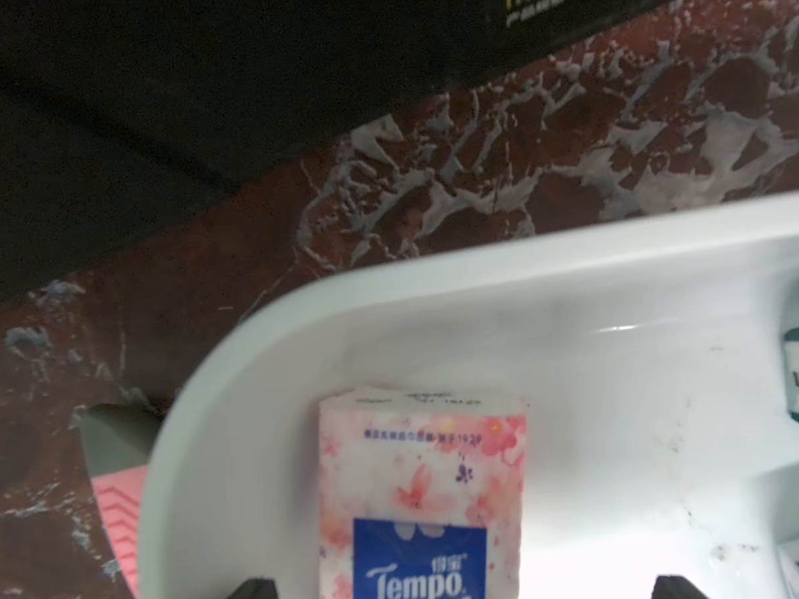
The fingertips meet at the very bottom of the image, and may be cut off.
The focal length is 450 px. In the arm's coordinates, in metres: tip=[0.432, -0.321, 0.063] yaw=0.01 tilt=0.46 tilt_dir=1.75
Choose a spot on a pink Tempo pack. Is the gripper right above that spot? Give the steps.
Pink Tempo pack: pixel (421, 566)
Going straight down, the gripper lands at: (466, 569)
Error right in the picture ≈ -0.011 m
Error up in the picture ≈ 0.000 m
Picture right, in the arm's axes = (cos(yaw), sin(yaw)) = (cos(0.01), sin(0.01)) = (1.000, 0.010)
Picture up, in the arm's axes = (-sin(yaw), cos(yaw)) = (-0.010, 1.000)
Move = error right · picture right + error up · picture up = -0.011 · (1.000, 0.010) + 0.000 · (-0.010, 1.000) = (-0.011, 0.000) m
New position = tip + move = (0.432, -0.321) + (-0.011, 0.000) = (0.421, -0.321) m
Length of the move = √((-0.011)² + 0.000²) = 0.011 m
Lined up (within 0.02 m)? 0.011 < 0.02, so yes
